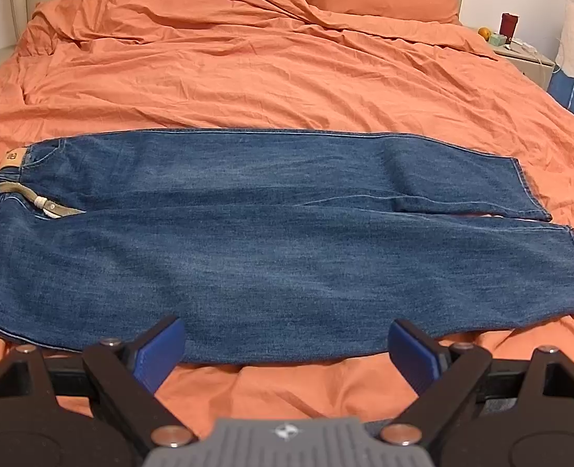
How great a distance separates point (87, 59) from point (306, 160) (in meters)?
0.717

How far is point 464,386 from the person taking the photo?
71 mm

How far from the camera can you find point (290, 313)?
388 mm

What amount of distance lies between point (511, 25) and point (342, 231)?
175.3 cm

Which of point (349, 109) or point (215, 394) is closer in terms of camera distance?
point (215, 394)

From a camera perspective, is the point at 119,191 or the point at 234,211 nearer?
the point at 234,211

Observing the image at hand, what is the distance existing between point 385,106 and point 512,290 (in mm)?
469

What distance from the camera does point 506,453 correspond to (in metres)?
0.048

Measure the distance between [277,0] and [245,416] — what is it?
1.170 metres

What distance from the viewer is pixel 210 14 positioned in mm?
1023

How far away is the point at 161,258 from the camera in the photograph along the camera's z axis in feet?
1.349

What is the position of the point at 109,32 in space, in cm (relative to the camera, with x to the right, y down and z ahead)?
(-54.1, -61.0, 97.7)

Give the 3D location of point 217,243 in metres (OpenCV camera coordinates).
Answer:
(-0.081, 0.012, 0.449)

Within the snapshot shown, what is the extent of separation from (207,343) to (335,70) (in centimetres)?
71.8

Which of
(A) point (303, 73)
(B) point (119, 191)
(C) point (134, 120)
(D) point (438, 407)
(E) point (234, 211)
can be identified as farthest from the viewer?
(A) point (303, 73)

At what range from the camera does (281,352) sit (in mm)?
354

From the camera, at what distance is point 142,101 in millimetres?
706

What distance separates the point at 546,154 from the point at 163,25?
1080mm

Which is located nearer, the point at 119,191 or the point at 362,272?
the point at 362,272

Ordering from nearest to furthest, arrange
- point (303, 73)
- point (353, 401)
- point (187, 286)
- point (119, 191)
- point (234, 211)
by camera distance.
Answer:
1. point (353, 401)
2. point (187, 286)
3. point (234, 211)
4. point (119, 191)
5. point (303, 73)

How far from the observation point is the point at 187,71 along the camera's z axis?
83.4 centimetres

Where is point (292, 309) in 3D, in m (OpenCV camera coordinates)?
(0.006, 0.077, 0.389)

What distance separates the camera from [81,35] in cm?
97.7
